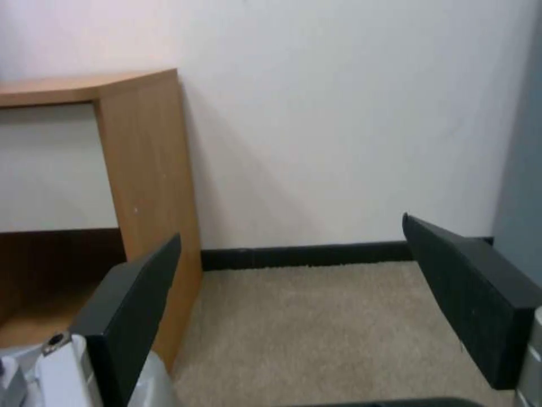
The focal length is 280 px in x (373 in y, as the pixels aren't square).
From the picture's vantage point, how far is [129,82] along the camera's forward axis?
1.460 feet

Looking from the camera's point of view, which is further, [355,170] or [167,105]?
[355,170]

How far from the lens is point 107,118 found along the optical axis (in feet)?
1.277

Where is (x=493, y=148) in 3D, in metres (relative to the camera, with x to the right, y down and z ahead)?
(0.583, -0.108, 0.713)

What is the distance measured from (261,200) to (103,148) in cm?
43.6

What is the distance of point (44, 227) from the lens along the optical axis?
0.435 m

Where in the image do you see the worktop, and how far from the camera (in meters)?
(147, 186), 0.498 meters

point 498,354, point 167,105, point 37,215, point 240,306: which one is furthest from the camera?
point 240,306

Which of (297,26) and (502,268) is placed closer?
(502,268)

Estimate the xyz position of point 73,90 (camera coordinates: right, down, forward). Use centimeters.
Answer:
(-25.5, -11.0, 35.1)

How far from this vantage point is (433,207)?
2.513 ft

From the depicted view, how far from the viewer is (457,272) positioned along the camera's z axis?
8.8 cm

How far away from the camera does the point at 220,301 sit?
2.420ft

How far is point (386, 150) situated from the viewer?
0.721 metres

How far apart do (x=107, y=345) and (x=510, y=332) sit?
10.5 centimetres

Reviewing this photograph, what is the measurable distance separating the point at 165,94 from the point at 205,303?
40.7 centimetres

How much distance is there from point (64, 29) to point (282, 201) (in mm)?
619

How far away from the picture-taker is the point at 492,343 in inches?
2.94
